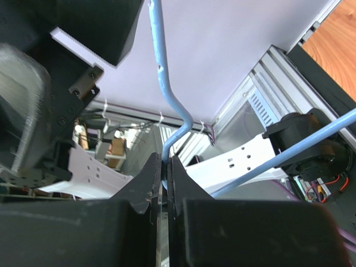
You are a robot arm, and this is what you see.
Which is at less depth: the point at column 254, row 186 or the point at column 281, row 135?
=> point at column 281, row 135
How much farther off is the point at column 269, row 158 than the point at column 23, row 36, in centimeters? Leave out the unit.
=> 18.8
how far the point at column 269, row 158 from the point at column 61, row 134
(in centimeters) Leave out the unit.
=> 27.9
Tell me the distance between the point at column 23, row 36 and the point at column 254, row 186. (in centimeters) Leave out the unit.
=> 53.3
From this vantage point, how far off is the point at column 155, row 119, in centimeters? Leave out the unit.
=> 67.0
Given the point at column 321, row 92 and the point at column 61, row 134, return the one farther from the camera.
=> point at column 321, row 92
